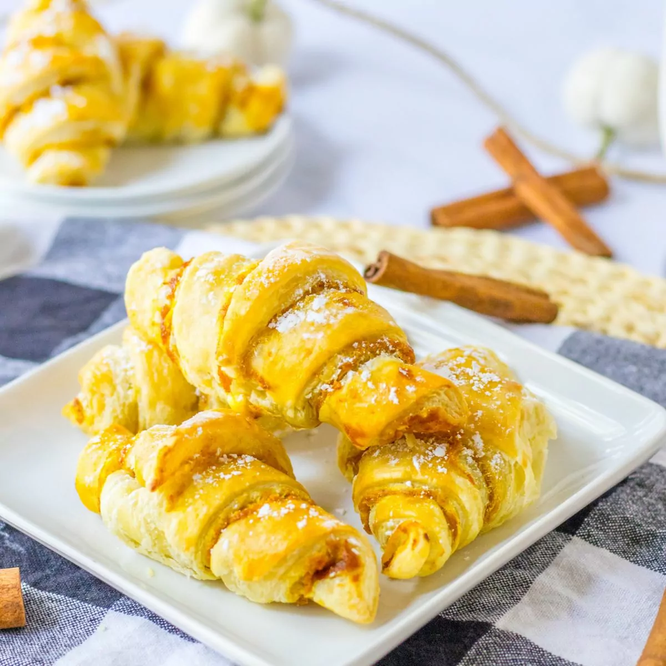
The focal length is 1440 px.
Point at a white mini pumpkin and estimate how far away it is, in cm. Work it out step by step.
Location: (614, 96)
Endpoints: (575, 62), (658, 133)
Span in the image = sqrt((658 - 575)^2 + (133 - 62)^2) = 109 px
Real span ≈ 5.6 cm
Depth = focal length * real span / span in the image = 1440 * 5.6 / 109 = 74.0 cm
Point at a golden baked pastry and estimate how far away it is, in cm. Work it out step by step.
Location: (290, 341)
Endpoints: (127, 274), (466, 415)
Span in the image = sqrt((466 - 127)^2 + (415 - 274)^2) = 367 px
Real span ≈ 11.4 cm
Depth = focal length * real span / span in the image = 1440 * 11.4 / 367 = 44.7 cm
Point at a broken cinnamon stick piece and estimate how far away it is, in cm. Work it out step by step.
Location: (464, 289)
Endpoints: (367, 266), (556, 313)
Span in the image = sqrt((556 - 367)^2 + (313 - 266)^2) = 195 px
Real span ≈ 7.3 cm
Depth = focal length * real span / span in the image = 1440 * 7.3 / 195 = 53.9 cm
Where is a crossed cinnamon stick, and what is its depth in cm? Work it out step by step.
Location: (531, 199)
Endpoints: (434, 208), (605, 197)
Span in the image = sqrt((605 - 434)^2 + (208 - 197)^2) = 171 px
Real span ≈ 8.4 cm
Depth = focal length * real span / span in the image = 1440 * 8.4 / 171 = 70.7 cm
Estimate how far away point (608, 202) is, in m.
0.737
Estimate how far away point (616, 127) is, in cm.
75.0
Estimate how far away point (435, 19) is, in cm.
92.7
